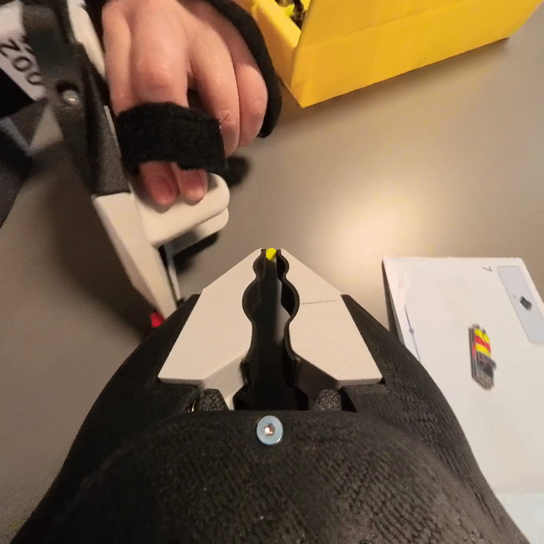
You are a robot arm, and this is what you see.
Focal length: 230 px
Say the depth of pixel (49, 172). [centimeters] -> 17.7 cm
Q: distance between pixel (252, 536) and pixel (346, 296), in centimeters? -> 7.5 cm
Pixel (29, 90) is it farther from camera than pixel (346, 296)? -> yes
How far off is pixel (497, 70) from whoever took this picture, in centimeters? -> 23.4 cm
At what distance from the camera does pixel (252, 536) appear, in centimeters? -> 3.7 cm
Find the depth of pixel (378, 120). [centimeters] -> 20.7 cm
